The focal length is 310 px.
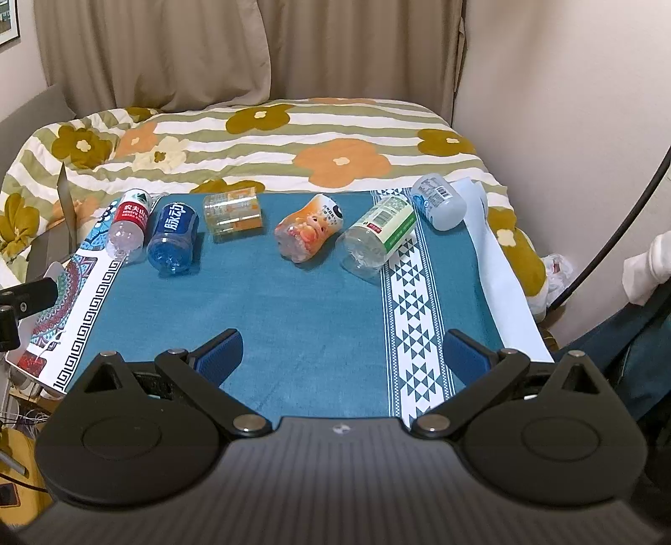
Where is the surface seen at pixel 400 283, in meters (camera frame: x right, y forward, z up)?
(0.077, 0.388, -0.033)

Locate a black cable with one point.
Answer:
(628,223)

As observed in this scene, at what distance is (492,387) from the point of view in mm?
67

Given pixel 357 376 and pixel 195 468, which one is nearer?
pixel 195 468

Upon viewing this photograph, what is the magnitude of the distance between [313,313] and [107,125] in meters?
1.544

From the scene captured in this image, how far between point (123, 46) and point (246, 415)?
70.36 inches

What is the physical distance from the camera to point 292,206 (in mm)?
489

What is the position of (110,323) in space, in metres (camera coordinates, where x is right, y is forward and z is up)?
(-0.308, 0.330, -0.089)

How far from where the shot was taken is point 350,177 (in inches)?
34.23

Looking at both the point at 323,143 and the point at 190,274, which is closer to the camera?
the point at 190,274

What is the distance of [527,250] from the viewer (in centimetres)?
59.1

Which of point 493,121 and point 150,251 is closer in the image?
point 150,251

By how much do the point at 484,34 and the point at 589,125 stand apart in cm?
67.9

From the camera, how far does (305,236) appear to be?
0.373 meters

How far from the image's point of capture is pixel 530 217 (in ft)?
2.938

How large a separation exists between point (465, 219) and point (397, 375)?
0.272m

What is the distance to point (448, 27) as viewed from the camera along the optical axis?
3.583ft

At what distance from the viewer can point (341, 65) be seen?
4.228 ft
